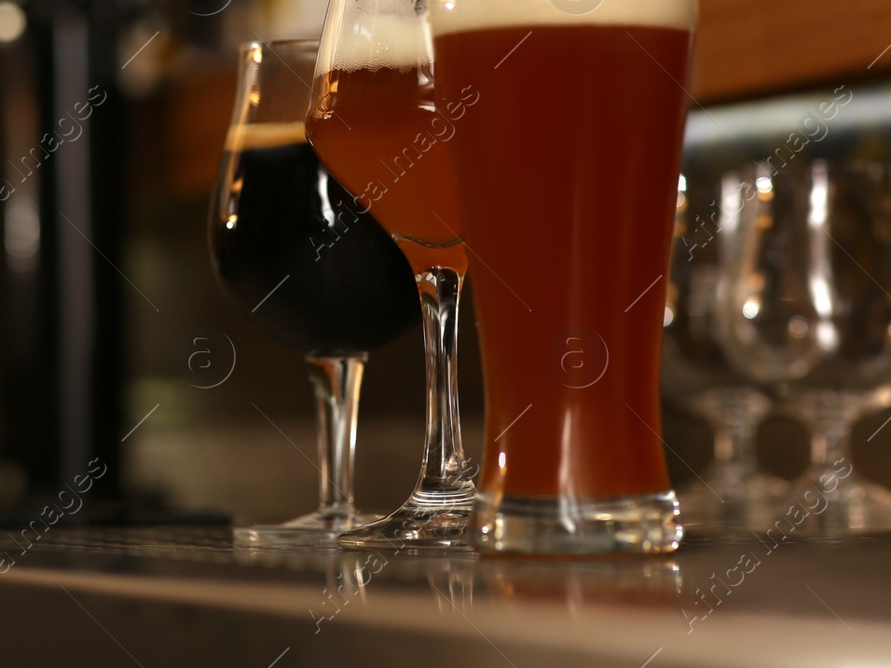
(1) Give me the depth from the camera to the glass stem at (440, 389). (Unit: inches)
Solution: 32.1 inches.
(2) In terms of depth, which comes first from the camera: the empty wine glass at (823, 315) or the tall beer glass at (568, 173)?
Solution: The tall beer glass is in front.
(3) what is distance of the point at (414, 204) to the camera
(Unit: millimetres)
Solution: Close to 826 millimetres.
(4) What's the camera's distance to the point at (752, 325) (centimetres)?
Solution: Looks like 104.1 centimetres.
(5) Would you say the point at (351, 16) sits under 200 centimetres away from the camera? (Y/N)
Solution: Y
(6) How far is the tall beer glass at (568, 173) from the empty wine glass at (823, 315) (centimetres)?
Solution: Roughly 33.0 centimetres.
